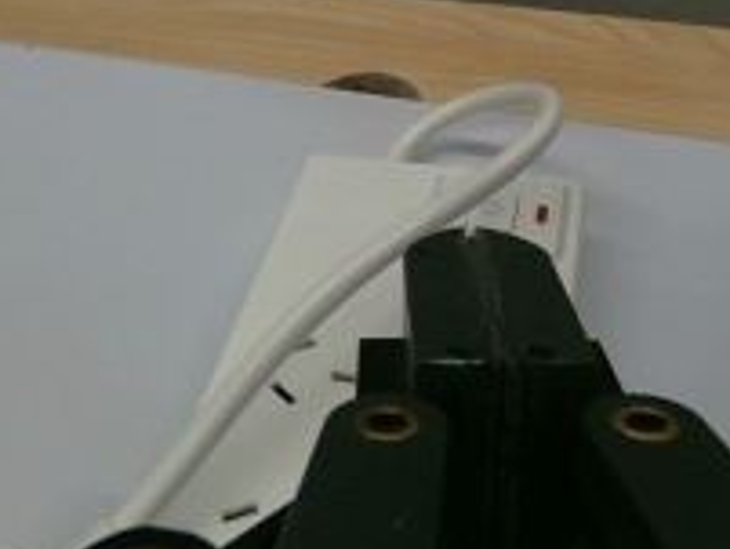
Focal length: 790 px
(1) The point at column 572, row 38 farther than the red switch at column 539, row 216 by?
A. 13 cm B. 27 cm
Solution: A
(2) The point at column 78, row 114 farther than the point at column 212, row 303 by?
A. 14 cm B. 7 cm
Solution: B
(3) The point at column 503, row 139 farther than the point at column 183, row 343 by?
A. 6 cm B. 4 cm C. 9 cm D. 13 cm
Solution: B
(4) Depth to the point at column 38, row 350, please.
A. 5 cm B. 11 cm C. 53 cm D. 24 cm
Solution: D
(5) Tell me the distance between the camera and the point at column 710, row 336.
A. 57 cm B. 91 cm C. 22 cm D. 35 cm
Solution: C
